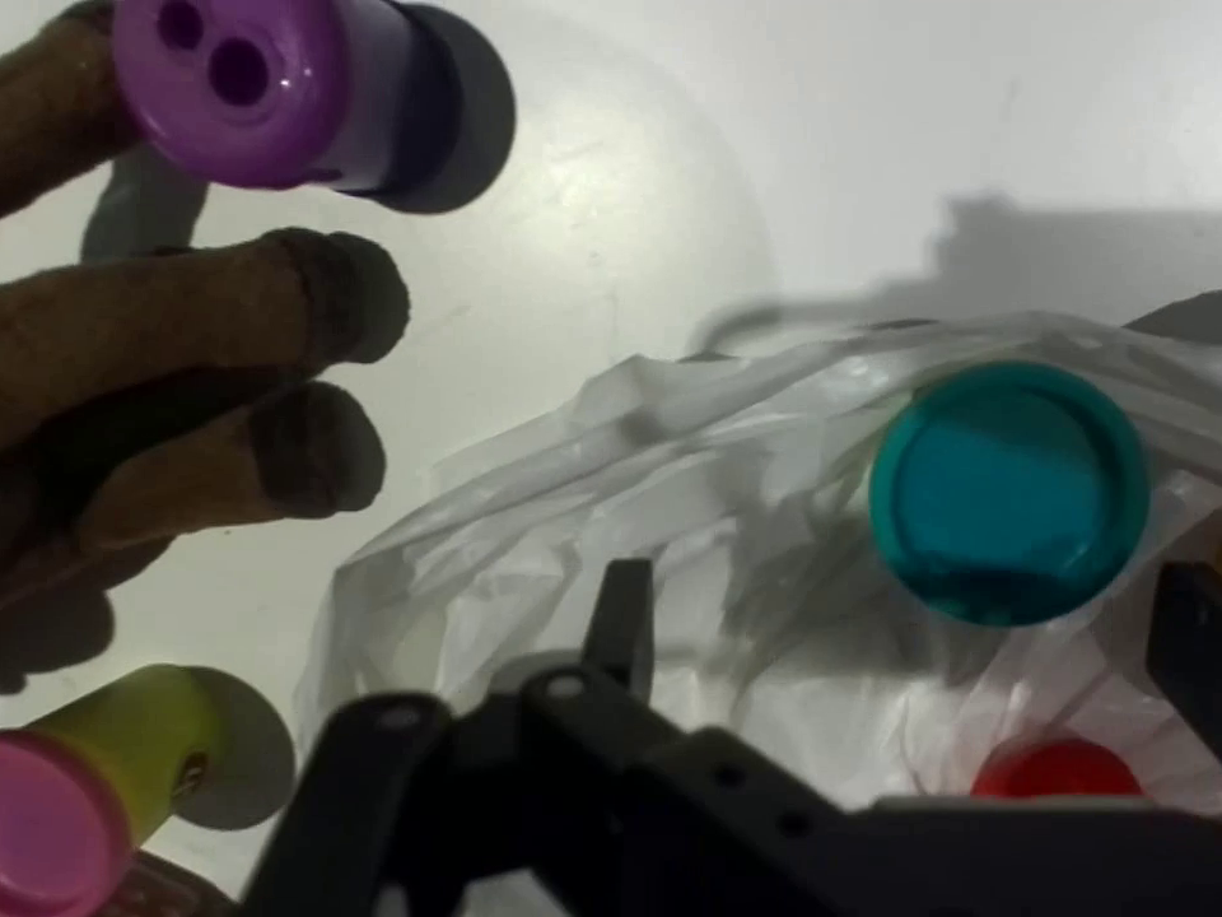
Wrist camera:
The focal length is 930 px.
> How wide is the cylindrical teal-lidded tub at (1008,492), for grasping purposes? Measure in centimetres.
5.1
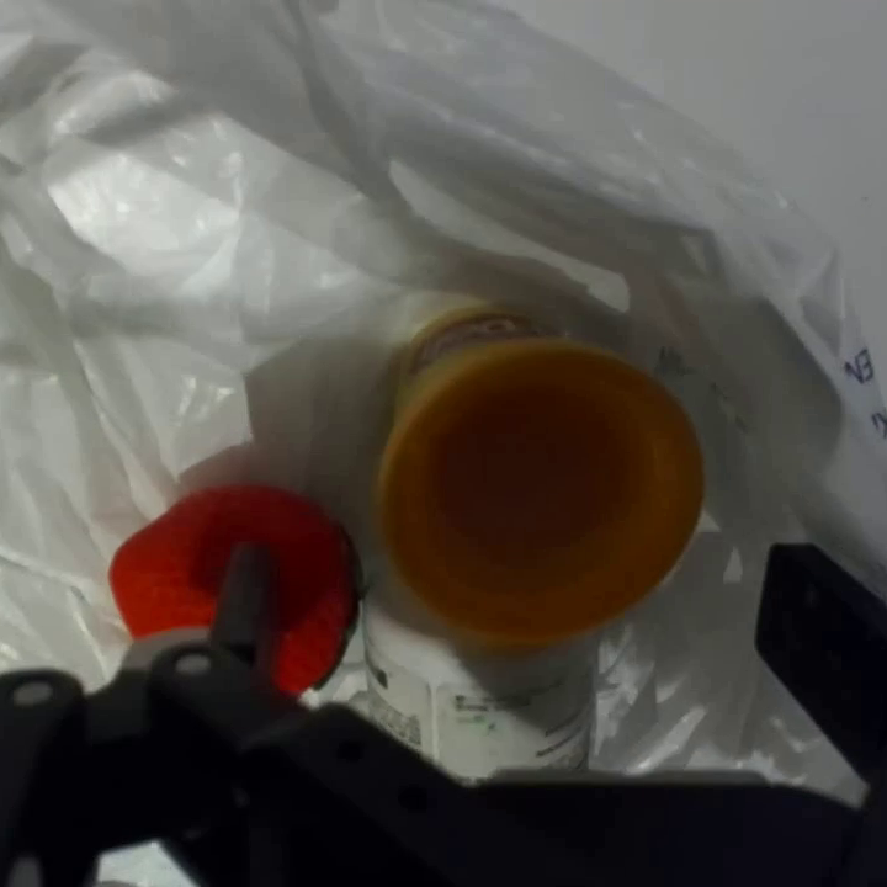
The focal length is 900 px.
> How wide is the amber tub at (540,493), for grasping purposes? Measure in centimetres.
5.0
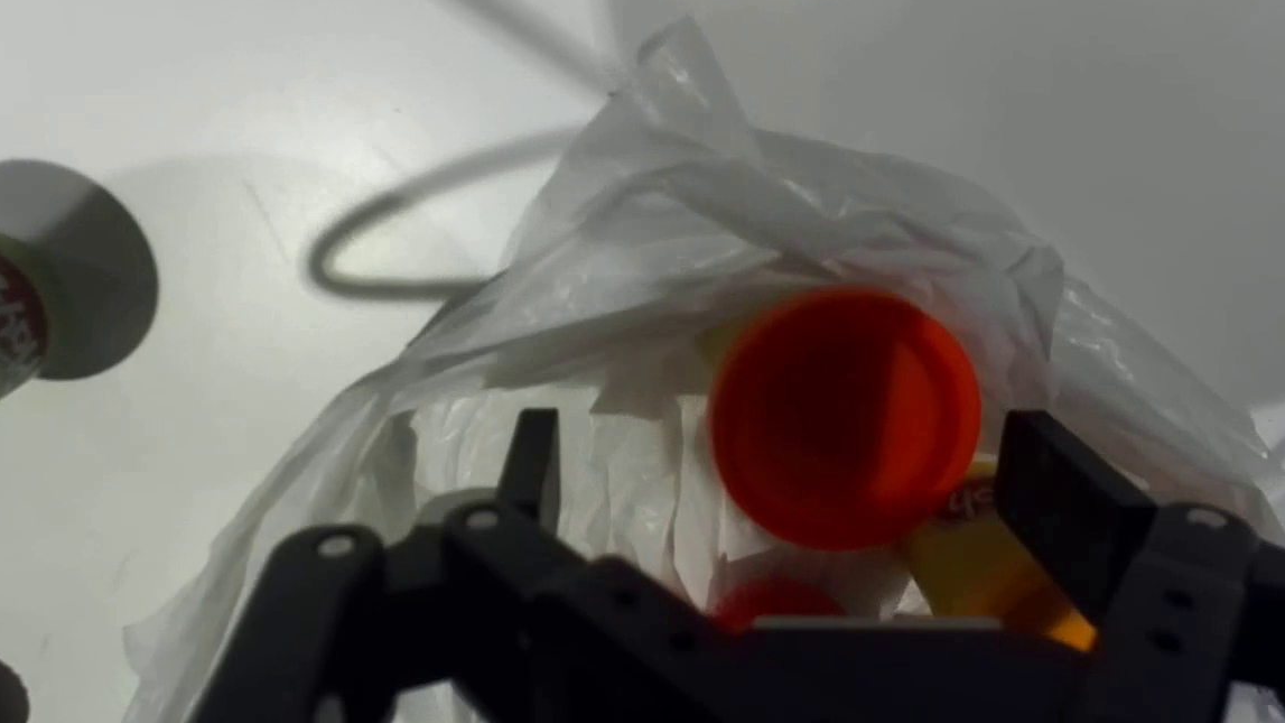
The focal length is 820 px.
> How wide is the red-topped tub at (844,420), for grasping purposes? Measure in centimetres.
5.2
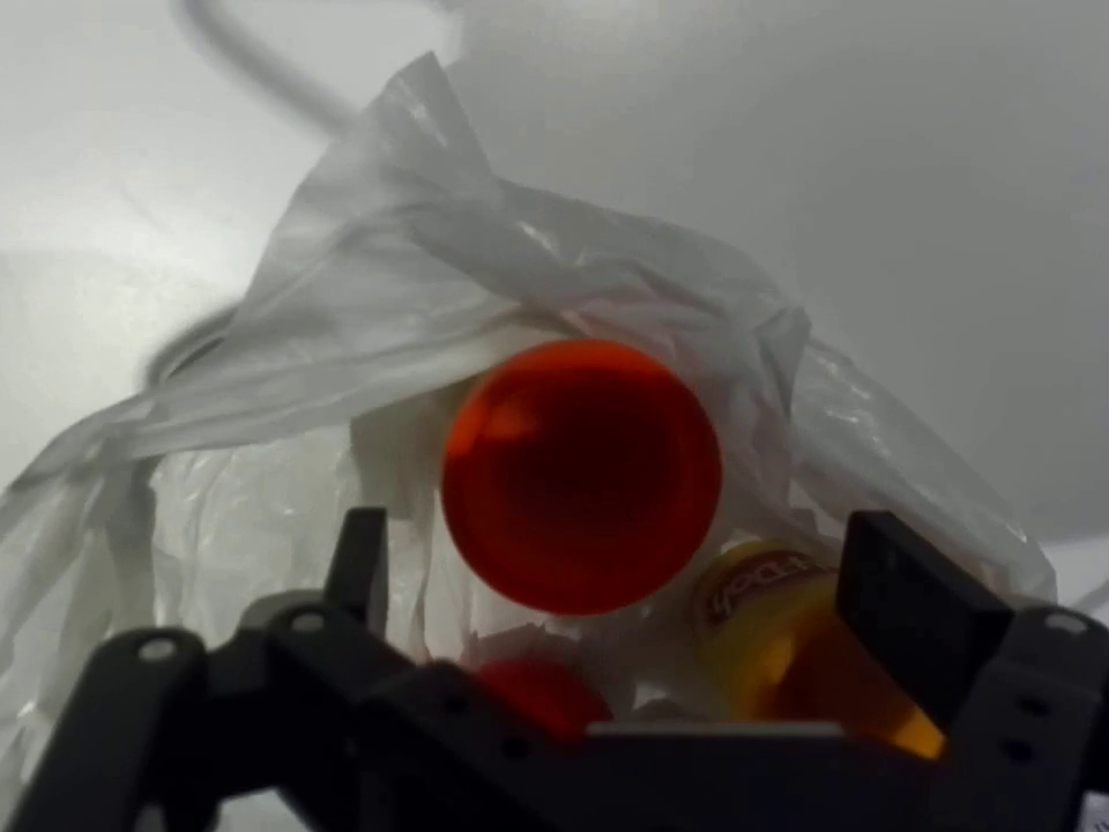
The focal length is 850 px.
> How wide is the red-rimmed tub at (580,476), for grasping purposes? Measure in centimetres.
5.1
